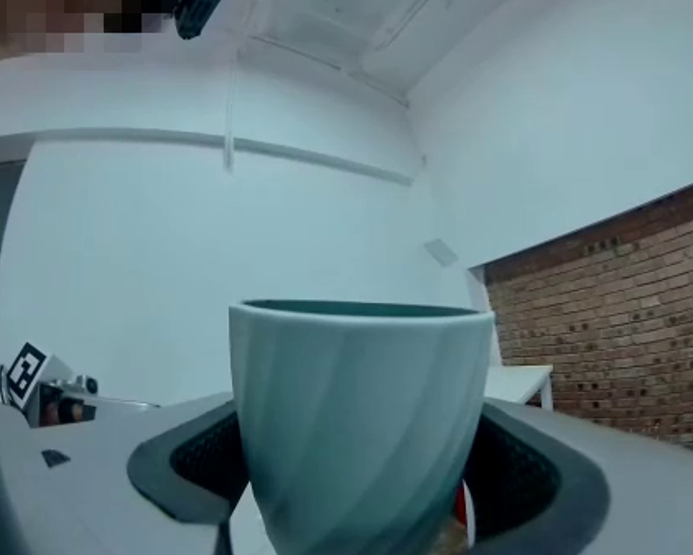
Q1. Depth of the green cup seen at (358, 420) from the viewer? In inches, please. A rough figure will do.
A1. Depth: 2 inches.

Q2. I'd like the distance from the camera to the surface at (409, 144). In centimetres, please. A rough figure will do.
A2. Roughly 174 centimetres from the viewpoint.

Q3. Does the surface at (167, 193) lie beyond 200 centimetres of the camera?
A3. No.

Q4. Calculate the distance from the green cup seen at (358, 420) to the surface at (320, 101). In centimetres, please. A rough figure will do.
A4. Estimated: 180 centimetres.

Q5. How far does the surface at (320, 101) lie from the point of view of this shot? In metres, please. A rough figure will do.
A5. I'd estimate 1.41 metres.

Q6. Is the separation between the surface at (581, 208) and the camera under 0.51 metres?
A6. No.

